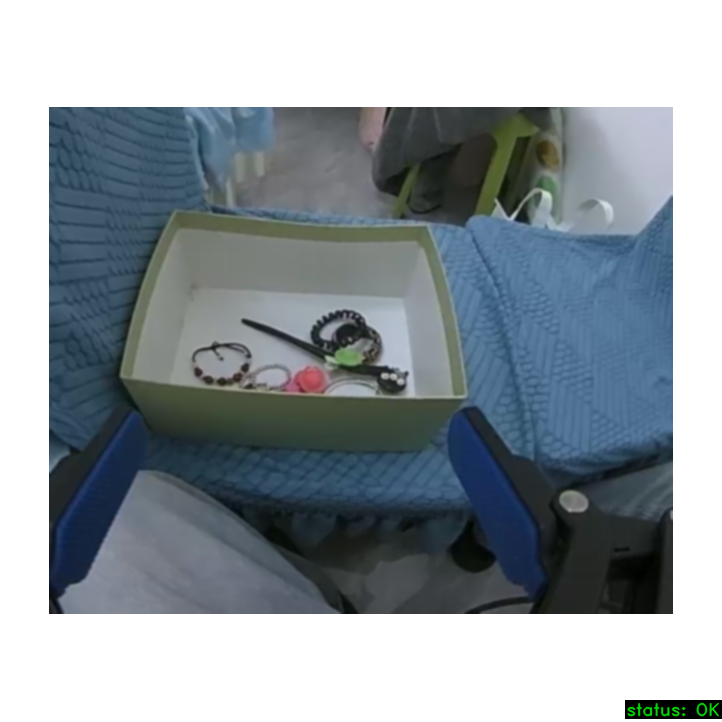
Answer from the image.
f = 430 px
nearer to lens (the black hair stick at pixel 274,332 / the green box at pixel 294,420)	The green box.
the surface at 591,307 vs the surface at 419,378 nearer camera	The surface at 419,378.
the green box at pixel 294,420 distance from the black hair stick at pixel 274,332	138 mm.
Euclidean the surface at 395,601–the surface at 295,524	393 mm.
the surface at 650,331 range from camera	549 mm.
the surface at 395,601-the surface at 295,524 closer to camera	The surface at 295,524.
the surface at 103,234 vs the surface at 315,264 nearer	The surface at 103,234.
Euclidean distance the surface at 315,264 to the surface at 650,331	513 mm.
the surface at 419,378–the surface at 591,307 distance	309 mm.
